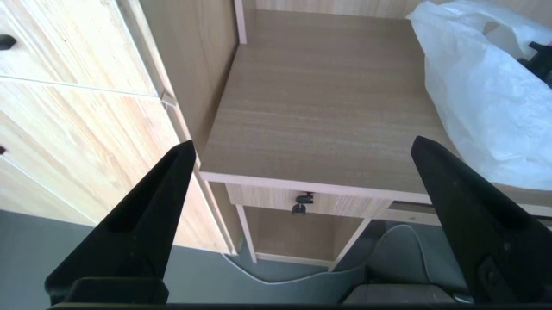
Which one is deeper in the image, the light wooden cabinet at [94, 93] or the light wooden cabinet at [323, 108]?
The light wooden cabinet at [323, 108].
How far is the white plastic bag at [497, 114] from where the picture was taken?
Approx. 36.1cm.
